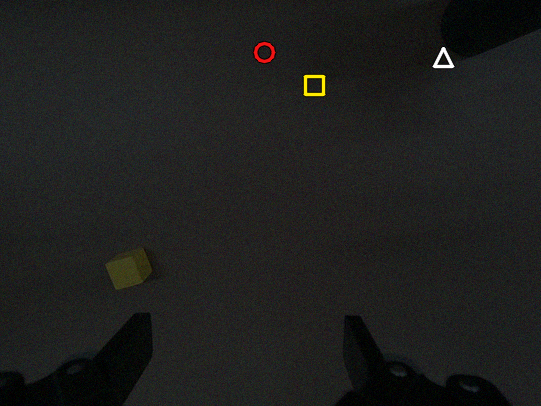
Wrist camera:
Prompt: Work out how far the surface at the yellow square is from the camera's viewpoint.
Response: Roughly 20.7 inches from the viewpoint.

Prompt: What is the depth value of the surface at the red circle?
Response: The surface at the red circle sits about 20.4 inches away.

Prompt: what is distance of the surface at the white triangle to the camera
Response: The depth is 20.4 inches.

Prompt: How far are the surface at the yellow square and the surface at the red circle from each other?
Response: Estimated: 3.7 inches.

